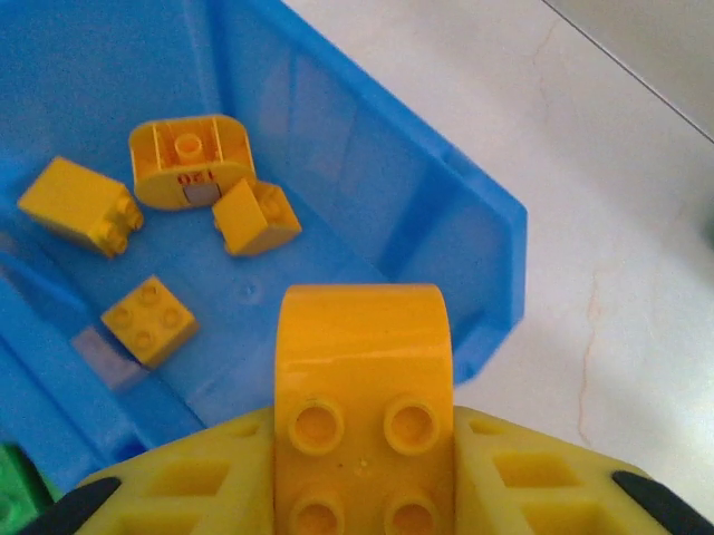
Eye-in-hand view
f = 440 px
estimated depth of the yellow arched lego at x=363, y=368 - 7.7 cm
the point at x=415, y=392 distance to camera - 7.8 cm
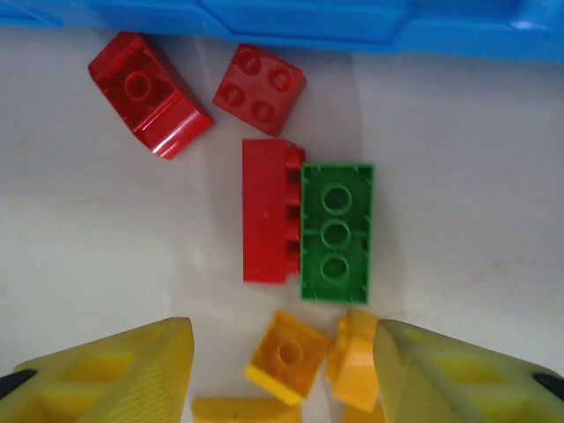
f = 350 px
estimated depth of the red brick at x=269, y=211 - 14.9 cm
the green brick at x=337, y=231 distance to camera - 15.6 cm
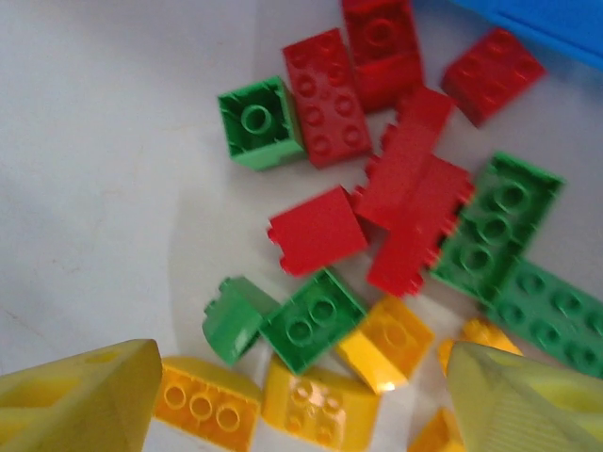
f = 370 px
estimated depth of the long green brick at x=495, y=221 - 16.7 cm
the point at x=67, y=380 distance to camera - 7.1 cm
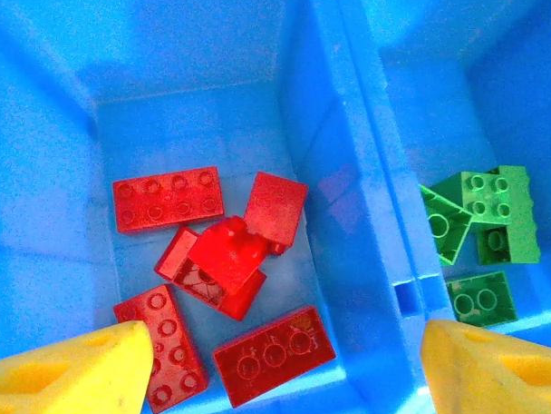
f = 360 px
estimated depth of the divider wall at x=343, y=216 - 16.2 cm
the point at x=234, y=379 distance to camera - 19.3 cm
